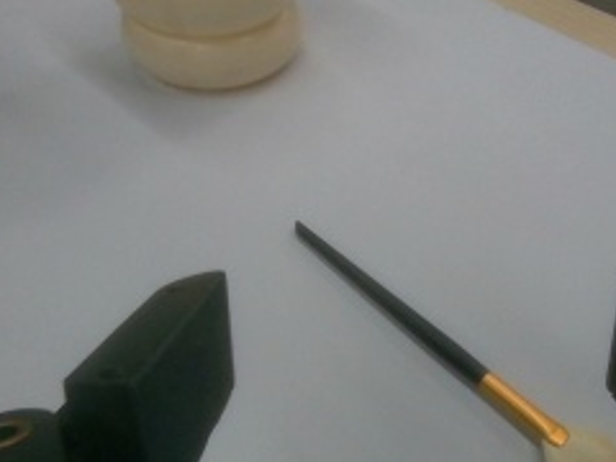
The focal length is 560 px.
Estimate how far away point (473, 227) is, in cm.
26.2
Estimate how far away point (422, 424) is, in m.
0.200
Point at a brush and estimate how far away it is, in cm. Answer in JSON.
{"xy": [581, 453], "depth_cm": 18.9}
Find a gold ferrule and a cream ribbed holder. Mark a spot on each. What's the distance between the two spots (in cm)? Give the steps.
Gold ferrule: at (501, 396), depth ~ 20.2 cm
Cream ribbed holder: at (211, 19), depth ~ 27.8 cm
Gap across the image ~ 21.3 cm
Depth gap = 27.8 - 20.2 = 7.6 cm
Total distance = sqrt(gap across the image**2 + depth gap**2) = sqrt(21.3**2 + 7.6**2) = 22.6 cm
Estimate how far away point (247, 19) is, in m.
0.286
